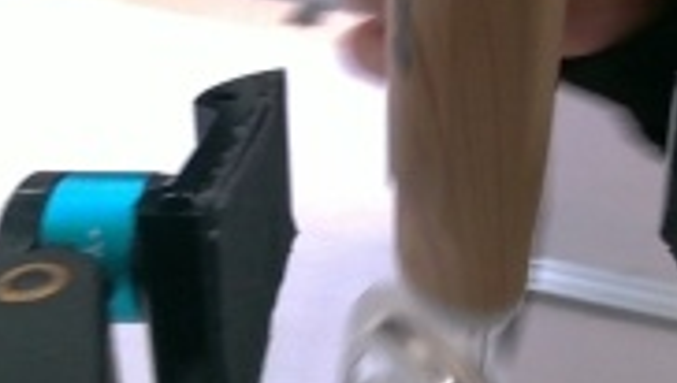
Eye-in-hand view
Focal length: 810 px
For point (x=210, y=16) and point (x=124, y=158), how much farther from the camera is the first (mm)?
146mm
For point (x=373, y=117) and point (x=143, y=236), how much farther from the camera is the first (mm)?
378mm
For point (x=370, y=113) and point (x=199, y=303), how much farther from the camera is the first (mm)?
380mm
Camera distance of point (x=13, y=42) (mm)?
468mm
